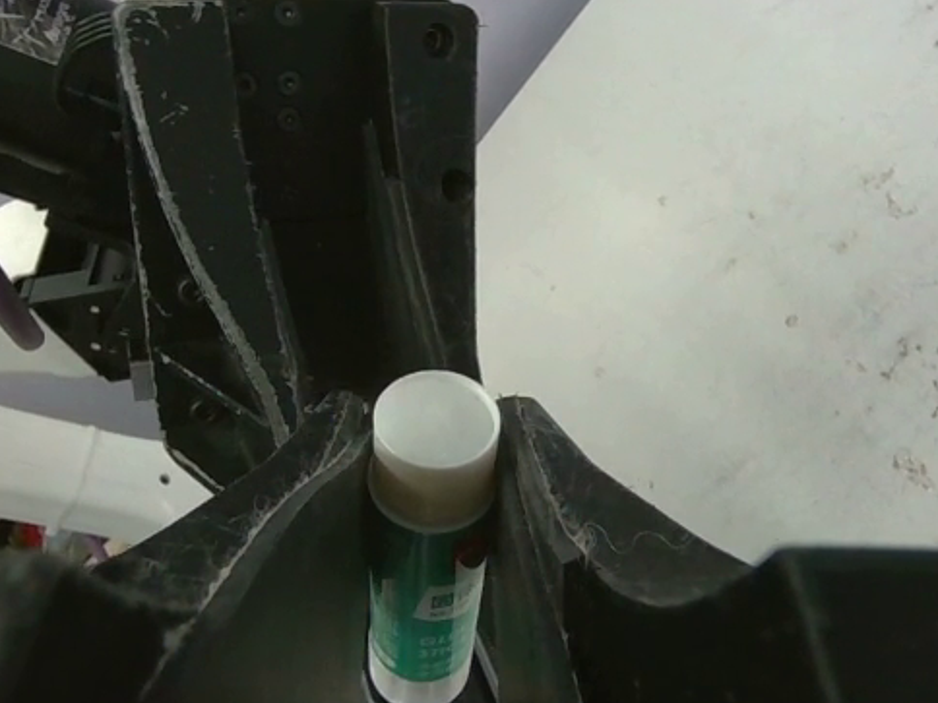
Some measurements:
Question: Which direction and how far sideways to align the fingertips with the glue stick at (433, 411)?
Answer: right: 1 mm

